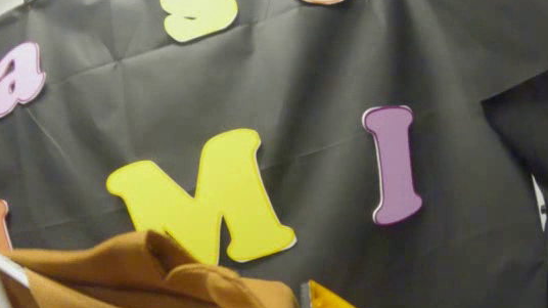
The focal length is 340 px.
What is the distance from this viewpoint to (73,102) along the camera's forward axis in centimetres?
70.5

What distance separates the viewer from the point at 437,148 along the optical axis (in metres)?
0.704

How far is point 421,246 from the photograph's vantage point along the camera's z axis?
0.674m

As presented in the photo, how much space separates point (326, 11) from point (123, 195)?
70.6 cm

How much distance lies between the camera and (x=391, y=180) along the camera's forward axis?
684mm

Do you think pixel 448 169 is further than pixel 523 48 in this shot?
Yes

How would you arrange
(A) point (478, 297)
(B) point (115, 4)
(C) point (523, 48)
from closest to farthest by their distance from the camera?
(C) point (523, 48) < (A) point (478, 297) < (B) point (115, 4)

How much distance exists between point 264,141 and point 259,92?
13.1 centimetres

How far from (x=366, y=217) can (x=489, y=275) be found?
0.395 meters

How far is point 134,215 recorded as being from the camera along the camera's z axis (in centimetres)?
65.7

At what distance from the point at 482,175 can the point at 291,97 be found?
19.92 inches

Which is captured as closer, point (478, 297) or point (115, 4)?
point (478, 297)

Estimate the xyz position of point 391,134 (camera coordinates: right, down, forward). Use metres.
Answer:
(0.262, -0.050, 0.700)

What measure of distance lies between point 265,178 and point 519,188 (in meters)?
0.644

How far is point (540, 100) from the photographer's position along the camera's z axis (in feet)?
1.746

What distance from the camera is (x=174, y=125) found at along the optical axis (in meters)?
0.712

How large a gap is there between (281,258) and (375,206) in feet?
0.781

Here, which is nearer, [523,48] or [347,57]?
[523,48]

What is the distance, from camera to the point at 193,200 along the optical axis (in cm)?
67.0

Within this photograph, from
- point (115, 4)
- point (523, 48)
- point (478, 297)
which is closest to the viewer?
point (523, 48)

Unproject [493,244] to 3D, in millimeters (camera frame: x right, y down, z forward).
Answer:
(543, 255, 655)

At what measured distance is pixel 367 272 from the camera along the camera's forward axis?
0.660 metres

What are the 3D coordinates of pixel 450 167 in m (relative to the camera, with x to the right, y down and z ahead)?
(0.416, 0.035, 0.694)
